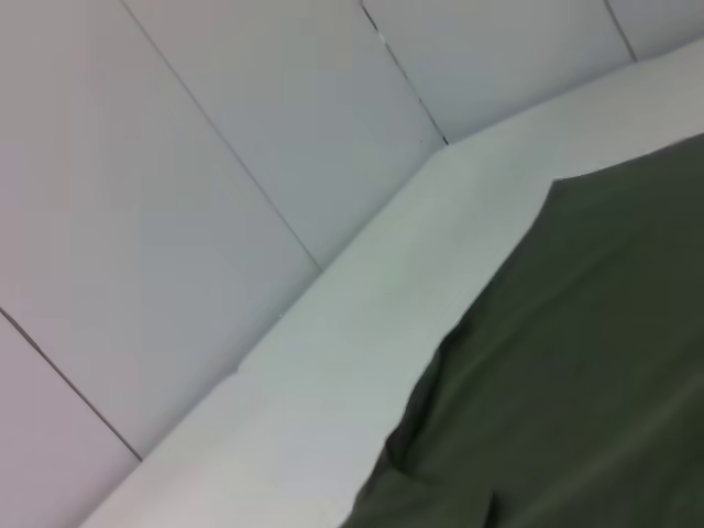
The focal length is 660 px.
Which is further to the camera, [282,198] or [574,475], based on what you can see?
[282,198]

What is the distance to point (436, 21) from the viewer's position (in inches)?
42.69

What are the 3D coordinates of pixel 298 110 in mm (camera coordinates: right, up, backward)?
(-95, 251, -1067)

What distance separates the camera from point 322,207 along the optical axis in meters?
1.079

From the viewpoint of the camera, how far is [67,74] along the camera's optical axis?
0.851m

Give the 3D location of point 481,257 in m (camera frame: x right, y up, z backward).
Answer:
(0.129, 0.010, -0.698)

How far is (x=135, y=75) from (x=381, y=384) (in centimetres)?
57.5

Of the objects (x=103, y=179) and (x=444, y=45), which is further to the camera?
(x=444, y=45)

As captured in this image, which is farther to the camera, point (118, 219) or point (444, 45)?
point (444, 45)

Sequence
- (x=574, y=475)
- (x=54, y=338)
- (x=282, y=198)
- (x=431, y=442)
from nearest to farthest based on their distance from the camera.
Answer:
(x=574, y=475), (x=431, y=442), (x=54, y=338), (x=282, y=198)

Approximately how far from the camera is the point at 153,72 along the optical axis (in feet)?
3.029

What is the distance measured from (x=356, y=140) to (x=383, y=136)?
5.9 cm

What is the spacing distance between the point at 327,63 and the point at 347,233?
0.284 meters

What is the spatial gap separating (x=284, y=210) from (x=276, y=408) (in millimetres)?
412

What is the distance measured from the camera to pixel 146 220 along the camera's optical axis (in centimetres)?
89.4

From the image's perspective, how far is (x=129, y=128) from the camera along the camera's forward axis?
0.894m

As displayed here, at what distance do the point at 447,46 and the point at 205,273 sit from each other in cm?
54.5

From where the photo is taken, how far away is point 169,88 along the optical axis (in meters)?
0.936

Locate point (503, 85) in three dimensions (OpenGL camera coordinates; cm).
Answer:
(23.6, 29.5, -108.6)

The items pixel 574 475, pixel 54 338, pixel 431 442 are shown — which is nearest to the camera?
pixel 574 475

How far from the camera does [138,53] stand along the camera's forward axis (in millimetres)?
912

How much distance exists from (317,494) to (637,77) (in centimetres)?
68.4

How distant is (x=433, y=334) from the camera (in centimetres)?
61.6
